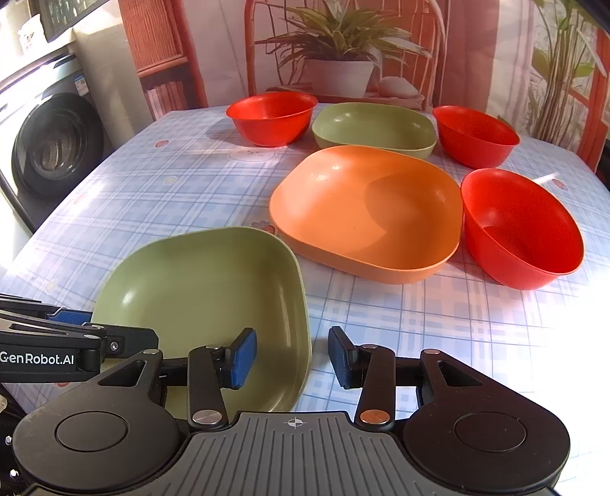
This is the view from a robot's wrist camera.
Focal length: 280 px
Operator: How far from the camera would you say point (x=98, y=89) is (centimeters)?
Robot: 93.5 centimeters
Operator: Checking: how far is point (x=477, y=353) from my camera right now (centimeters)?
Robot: 15.3 centimeters
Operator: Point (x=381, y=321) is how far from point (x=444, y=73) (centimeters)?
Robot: 56.4 centimeters
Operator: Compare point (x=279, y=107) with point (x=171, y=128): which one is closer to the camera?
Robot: point (x=279, y=107)
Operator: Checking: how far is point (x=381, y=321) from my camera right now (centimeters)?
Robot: 17.9 centimeters
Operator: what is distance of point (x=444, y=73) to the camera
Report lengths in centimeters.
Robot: 42.9 centimeters
